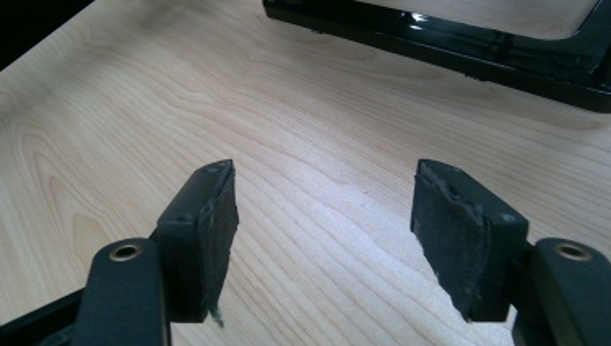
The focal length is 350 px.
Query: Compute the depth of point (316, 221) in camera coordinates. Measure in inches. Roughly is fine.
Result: Roughly 8 inches from the viewpoint.
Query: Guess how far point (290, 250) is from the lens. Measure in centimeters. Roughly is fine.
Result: Estimated at 19 centimeters.
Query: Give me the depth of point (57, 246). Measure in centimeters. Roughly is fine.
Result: Close to 24 centimeters.
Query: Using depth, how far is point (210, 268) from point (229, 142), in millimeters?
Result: roughly 178 millimeters
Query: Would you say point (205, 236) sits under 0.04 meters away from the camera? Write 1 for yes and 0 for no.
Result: 0
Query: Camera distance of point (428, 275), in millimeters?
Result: 161 millimeters.
